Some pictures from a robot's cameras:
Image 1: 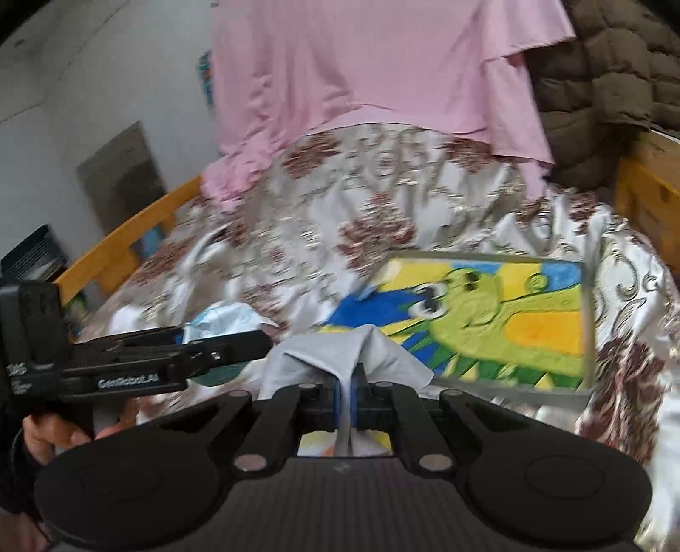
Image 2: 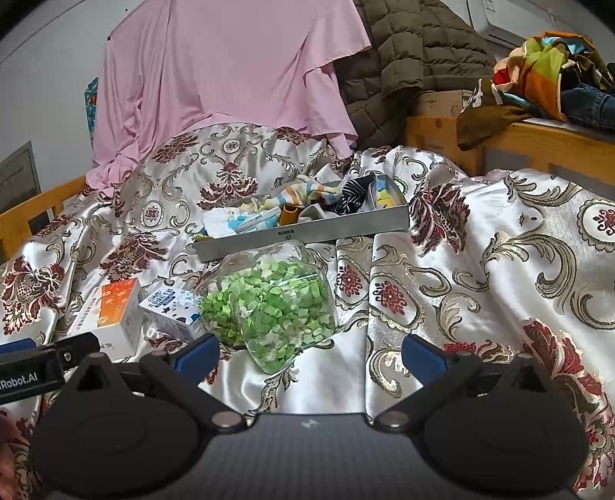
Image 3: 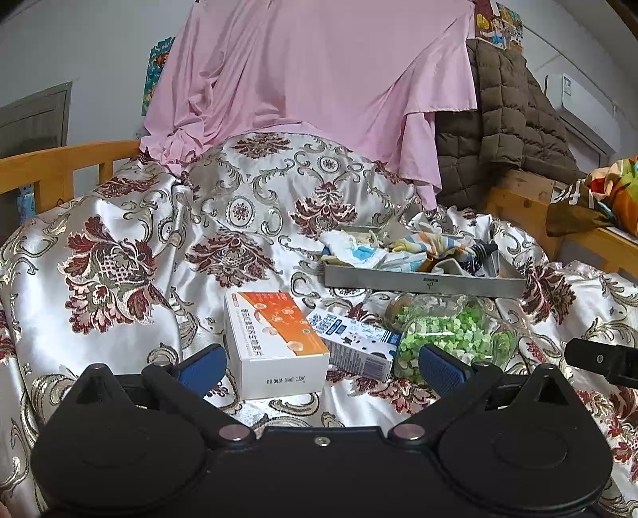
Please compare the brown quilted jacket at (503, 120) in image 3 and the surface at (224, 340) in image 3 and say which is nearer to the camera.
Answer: surface at (224, 340) in image 3
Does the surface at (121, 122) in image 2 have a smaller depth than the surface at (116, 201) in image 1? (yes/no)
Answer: yes
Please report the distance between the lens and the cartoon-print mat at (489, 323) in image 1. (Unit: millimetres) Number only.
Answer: 397
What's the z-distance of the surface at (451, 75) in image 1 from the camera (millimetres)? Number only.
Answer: 728
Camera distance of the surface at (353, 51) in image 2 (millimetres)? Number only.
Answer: 677
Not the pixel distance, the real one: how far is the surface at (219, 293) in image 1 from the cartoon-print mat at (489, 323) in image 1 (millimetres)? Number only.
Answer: 473
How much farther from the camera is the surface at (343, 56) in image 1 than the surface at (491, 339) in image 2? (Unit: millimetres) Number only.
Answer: 560
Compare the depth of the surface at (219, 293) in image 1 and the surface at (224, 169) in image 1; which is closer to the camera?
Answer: surface at (219, 293) in image 1
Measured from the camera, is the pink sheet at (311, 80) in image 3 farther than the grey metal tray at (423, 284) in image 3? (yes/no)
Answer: yes
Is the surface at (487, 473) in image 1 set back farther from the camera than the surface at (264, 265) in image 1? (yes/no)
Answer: no
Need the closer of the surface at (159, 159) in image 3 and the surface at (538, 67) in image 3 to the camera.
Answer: surface at (159, 159) in image 3
